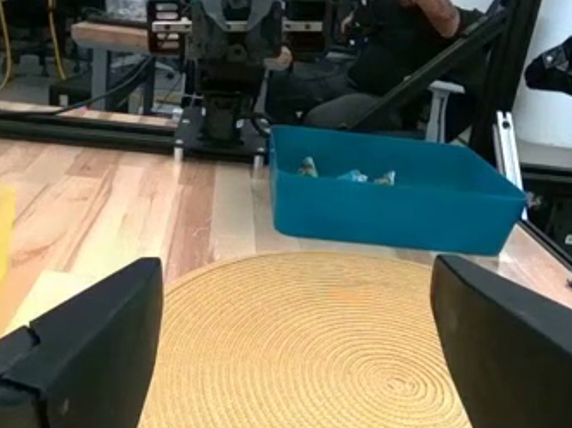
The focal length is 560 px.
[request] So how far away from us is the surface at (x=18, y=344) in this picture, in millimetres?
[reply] 69 millimetres
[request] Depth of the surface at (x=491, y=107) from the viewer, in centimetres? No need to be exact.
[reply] 76 centimetres
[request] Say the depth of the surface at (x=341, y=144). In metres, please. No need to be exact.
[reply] 0.71 metres
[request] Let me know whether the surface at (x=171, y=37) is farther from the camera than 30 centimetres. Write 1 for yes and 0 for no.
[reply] 1
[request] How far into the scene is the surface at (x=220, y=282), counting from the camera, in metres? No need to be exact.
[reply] 0.47 metres
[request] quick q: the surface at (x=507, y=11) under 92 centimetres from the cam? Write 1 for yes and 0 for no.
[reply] 1
